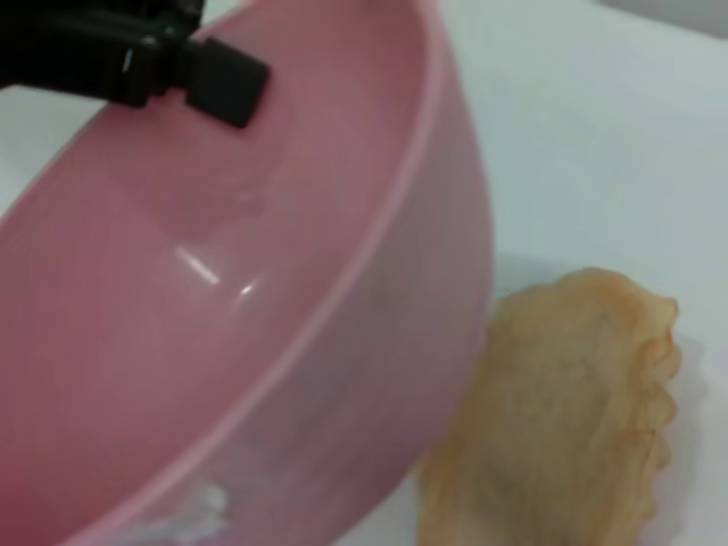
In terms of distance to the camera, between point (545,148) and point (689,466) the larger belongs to point (545,148).
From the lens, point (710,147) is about 29 cm away.
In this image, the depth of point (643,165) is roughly 29 cm.
